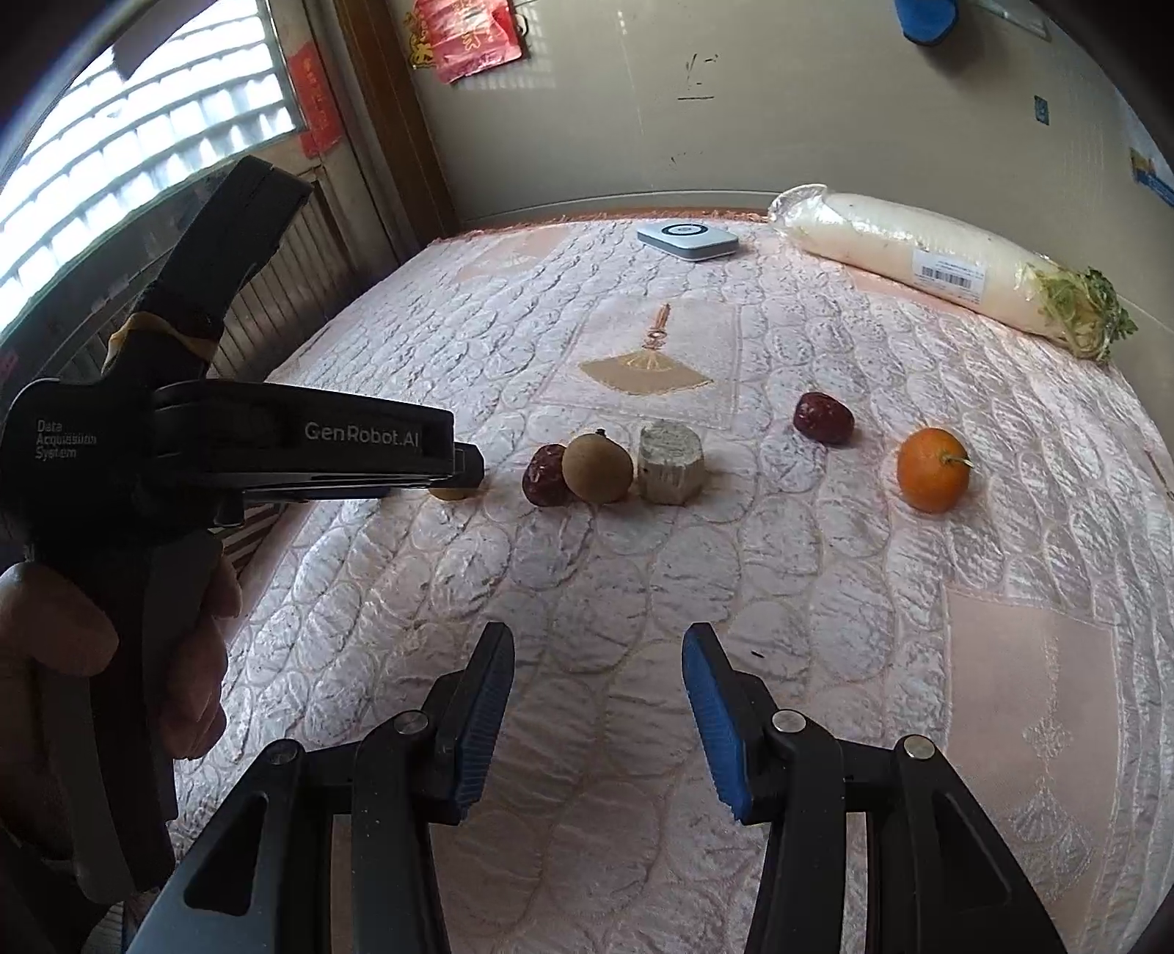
**Question:** Want the plastic-wrapped white radish closer to the image centre? Push it from which side, left or right?
Options: left | right
**Answer:** right

**Question:** Starting at the camera, which would the arm touch after the shorter straight move, the plastic-wrapped white radish or the orange at (935, 465)?
Options: the orange | the plastic-wrapped white radish
**Answer:** the orange

**Question:** If you number the objects in this photo along a horizontal line so that the plastic-wrapped white radish gets a larger number than the brown fruit at (596, 468), do you start counting from the left or right?
Options: right | left
**Answer:** left

**Question:** If the gripper always grabs whichever remaining object is closest to the camera, would it grab the orange at (935, 465) later than the plastic-wrapped white radish?
Options: yes | no
**Answer:** no

**Question:** In the horizontal range covered by the brown fruit at (596, 468) and the orange at (935, 465), is the brown fruit at (596, 468) at the right or left end?
Options: right | left
**Answer:** left

